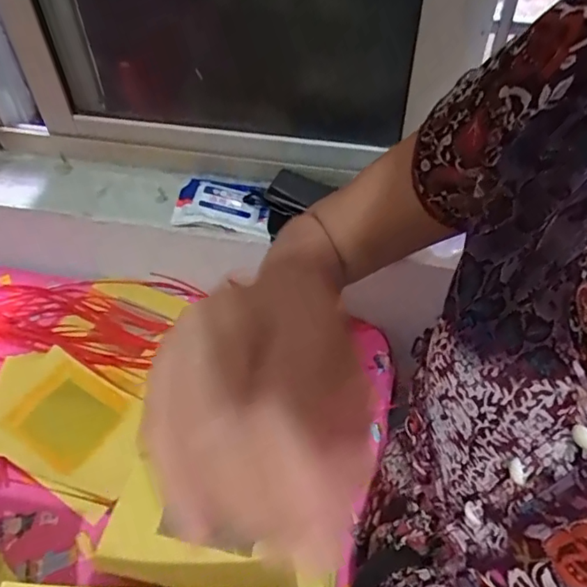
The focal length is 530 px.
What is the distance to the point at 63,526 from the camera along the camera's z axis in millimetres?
638

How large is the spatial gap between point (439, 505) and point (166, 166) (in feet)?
2.163

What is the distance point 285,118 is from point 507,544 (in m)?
1.171

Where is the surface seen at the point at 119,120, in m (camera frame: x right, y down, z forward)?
(-0.260, -0.259, 0.791)

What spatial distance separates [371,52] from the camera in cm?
124.6

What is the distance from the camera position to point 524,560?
24.8 cm

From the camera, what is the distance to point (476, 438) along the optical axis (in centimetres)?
28.2

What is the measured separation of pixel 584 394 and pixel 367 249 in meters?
0.189

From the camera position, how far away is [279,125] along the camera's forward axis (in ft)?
4.165

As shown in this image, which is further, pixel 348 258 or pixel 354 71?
pixel 354 71

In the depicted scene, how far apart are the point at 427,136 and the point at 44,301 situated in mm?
728

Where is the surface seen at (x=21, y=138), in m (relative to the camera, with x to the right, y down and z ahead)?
(-0.454, -0.259, 0.881)

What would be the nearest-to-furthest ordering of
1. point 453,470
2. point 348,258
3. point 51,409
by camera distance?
1. point 453,470
2. point 348,258
3. point 51,409

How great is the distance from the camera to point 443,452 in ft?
1.062

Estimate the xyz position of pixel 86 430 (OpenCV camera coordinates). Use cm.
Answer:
(-27.6, 18.3, 70.6)

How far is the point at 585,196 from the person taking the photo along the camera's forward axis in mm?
234

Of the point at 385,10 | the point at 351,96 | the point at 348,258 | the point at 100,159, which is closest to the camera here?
the point at 348,258

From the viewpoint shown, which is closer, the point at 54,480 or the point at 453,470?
the point at 453,470

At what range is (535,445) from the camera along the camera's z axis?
0.245 metres

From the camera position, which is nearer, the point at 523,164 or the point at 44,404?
the point at 523,164

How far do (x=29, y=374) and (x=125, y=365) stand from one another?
0.441ft

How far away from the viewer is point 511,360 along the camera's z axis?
259mm

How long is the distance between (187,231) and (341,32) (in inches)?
29.43
